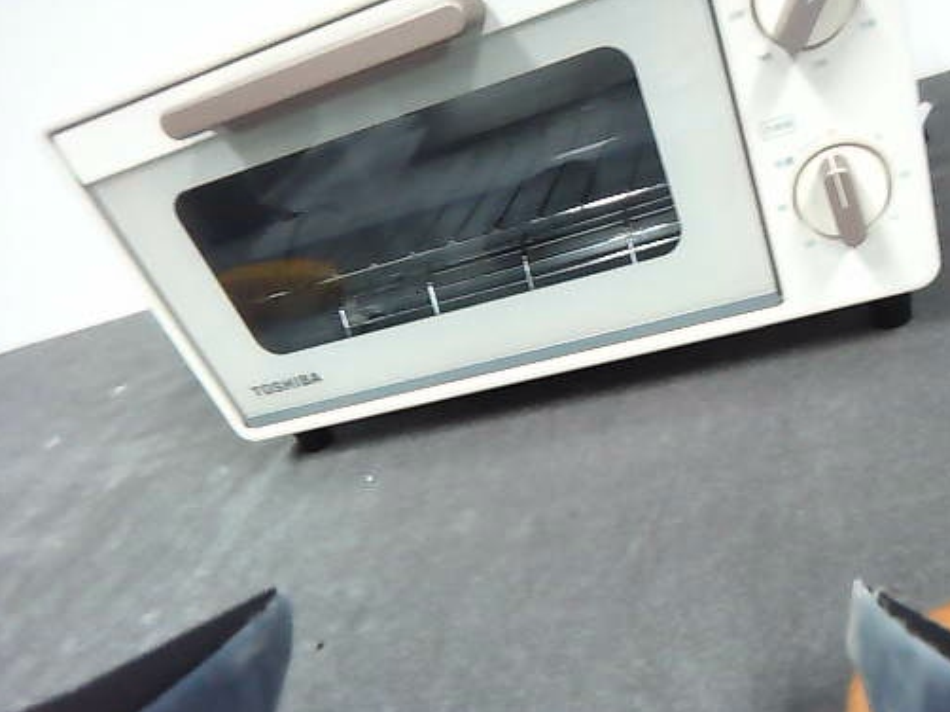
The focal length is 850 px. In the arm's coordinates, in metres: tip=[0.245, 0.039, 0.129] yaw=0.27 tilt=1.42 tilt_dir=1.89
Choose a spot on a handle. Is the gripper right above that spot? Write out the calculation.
Handle: pixel (438, 25)
Spot straight below the gripper: below the picture
Gap right in the picture ~ -0.029 m
Gap up in the picture ~ 0.228 m
Picture right, in the arm's axes = (cos(yaw), sin(yaw)) = (cos(0.27), sin(0.27)) = (0.964, 0.267)
Picture up, in the arm's axes = (-sin(yaw), cos(yaw)) = (-0.267, 0.964)
Move = gap right * picture right + gap up * picture up = -0.029 * (0.964, 0.267) + 0.228 * (-0.267, 0.964) = (-0.089, 0.212) m
Target = tip + move = (0.245, 0.039) + (-0.089, 0.212) = (0.156, 0.251) m
Distance to move = sqrt((-0.089)**2 + 0.212**2) = 0.230 m
Lined up (within 0.02 m)? 0.230 >= 0.02, so no
